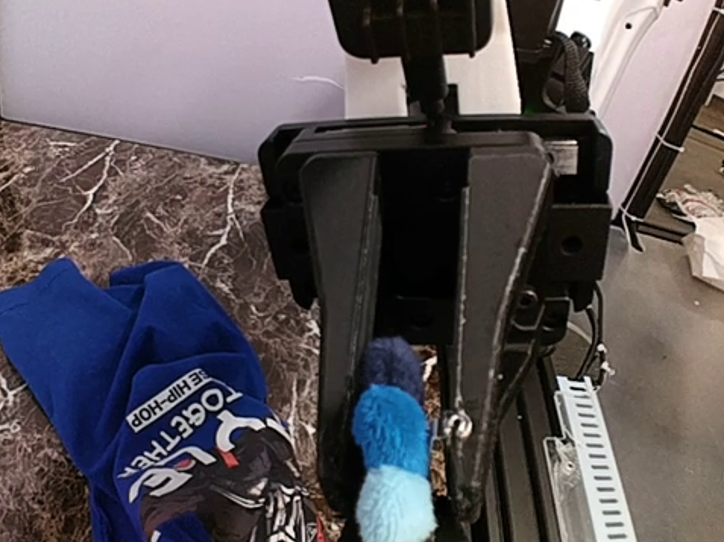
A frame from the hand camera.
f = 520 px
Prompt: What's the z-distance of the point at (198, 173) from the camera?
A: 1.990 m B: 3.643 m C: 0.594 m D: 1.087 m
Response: C

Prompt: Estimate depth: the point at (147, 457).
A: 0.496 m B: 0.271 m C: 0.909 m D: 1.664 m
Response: B

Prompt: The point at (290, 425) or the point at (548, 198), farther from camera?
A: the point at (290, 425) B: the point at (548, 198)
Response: A

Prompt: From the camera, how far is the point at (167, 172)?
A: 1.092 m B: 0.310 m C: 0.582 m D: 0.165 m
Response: C

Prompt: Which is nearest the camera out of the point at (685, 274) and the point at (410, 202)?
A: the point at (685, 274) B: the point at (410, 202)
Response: B

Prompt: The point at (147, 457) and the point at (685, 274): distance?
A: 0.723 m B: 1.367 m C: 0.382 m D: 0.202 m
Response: A

